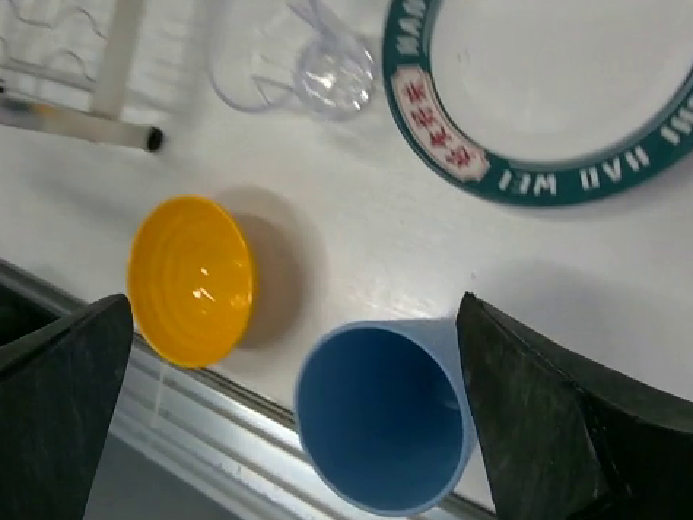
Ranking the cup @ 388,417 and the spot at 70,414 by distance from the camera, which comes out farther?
The cup @ 388,417.
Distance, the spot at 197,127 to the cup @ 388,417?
28.8 cm.
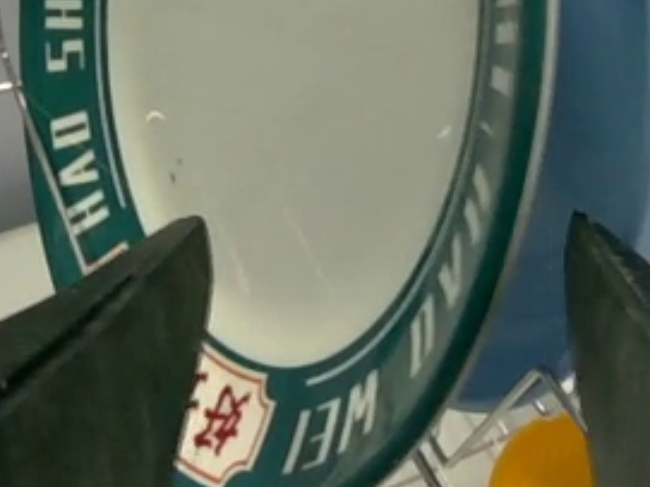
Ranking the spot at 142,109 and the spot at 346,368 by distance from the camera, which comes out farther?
The spot at 142,109.
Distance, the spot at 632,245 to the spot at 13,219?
61.7 cm.
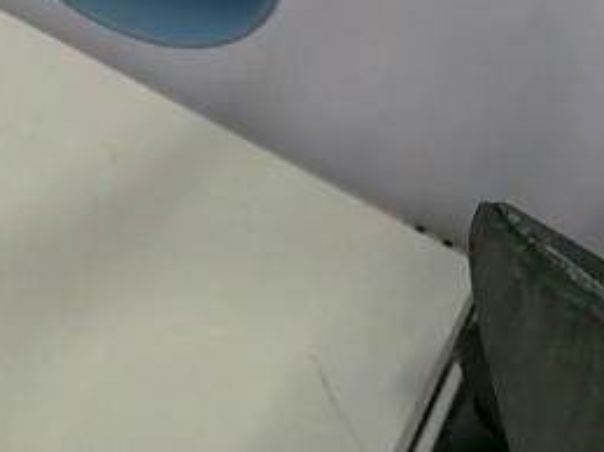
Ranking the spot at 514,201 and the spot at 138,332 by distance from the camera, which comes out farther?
The spot at 514,201.
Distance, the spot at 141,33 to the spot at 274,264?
56.4 cm.
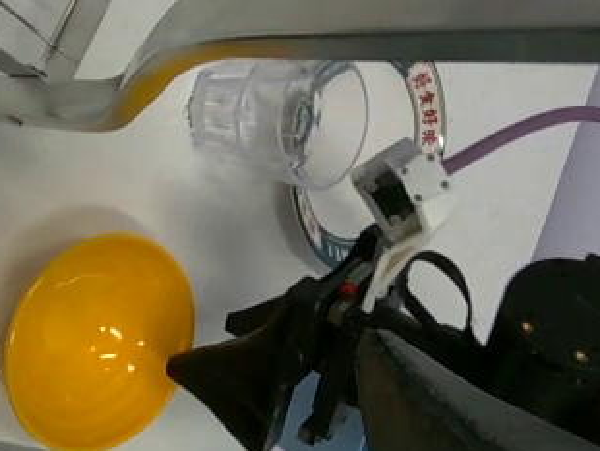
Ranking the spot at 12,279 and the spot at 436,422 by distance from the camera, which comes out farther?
The spot at 12,279.
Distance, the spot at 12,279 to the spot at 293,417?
18.2 cm.
